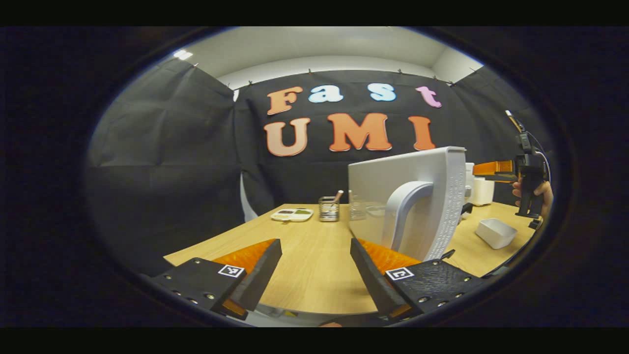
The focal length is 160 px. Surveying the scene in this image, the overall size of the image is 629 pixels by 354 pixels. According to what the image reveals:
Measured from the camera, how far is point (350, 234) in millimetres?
460

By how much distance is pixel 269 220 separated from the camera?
2.100 ft

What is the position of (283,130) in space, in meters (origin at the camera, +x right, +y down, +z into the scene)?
(-0.227, -0.413, 1.045)

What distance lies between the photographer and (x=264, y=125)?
1.081 meters

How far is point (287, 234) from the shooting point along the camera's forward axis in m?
0.486

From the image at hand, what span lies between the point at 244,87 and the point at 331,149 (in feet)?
3.321

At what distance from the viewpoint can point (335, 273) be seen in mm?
262

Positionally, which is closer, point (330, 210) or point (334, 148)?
point (330, 210)

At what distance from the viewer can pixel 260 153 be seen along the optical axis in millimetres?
1112

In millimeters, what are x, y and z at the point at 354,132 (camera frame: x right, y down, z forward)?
(246, -351, 932)

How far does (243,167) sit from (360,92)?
1096mm

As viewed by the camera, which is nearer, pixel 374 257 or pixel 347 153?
pixel 374 257

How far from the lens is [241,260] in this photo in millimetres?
94

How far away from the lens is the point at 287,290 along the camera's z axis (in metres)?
0.208

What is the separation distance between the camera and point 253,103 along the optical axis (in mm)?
1073

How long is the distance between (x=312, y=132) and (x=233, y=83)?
1.189m

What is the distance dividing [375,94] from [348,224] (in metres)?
0.992

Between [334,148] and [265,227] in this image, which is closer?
[265,227]

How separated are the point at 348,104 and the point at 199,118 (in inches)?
40.41

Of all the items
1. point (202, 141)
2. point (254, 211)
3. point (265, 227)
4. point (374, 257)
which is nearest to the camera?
point (374, 257)

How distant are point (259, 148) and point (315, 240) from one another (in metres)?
0.935

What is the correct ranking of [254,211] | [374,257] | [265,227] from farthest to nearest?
[254,211] > [265,227] > [374,257]

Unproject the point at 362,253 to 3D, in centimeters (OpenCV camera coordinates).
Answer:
(3.9, 6.8, 11.4)
